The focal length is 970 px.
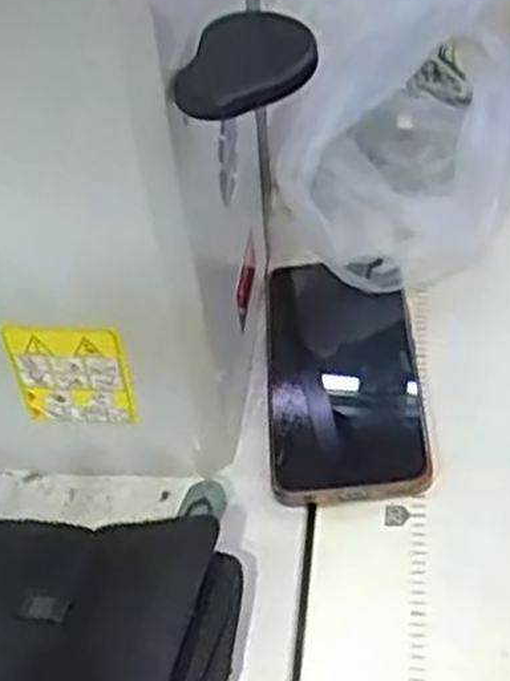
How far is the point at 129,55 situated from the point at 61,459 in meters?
0.220

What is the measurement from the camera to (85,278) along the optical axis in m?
0.378

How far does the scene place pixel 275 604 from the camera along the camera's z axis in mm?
420

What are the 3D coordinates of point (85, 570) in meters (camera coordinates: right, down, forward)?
(-0.074, 0.101, 0.427)

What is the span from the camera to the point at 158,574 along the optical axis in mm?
414

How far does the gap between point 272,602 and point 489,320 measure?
0.645 ft

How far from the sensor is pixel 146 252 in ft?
1.220

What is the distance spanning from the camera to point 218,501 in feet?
1.484

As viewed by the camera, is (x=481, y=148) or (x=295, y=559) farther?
(x=481, y=148)

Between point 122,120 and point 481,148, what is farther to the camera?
point 481,148

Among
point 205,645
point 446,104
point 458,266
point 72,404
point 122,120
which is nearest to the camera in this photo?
point 122,120

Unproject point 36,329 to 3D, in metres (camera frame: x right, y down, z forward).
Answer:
(-0.088, -0.004, 0.401)

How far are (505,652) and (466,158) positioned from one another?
30.3 cm

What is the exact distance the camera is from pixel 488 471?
453 millimetres

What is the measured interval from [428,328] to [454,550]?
0.131m

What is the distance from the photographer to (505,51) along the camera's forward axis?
1.930 ft

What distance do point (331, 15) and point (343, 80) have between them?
37 millimetres

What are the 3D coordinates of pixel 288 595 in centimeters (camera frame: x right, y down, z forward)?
(1.5, 11.3, 42.5)

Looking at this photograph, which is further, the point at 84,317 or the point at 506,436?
the point at 506,436

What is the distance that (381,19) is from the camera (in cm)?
53.4

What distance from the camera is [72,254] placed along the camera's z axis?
1.213 ft

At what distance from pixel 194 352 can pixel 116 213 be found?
0.086m

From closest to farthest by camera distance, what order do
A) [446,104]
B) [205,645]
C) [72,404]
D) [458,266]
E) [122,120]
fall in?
1. [122,120]
2. [205,645]
3. [72,404]
4. [458,266]
5. [446,104]
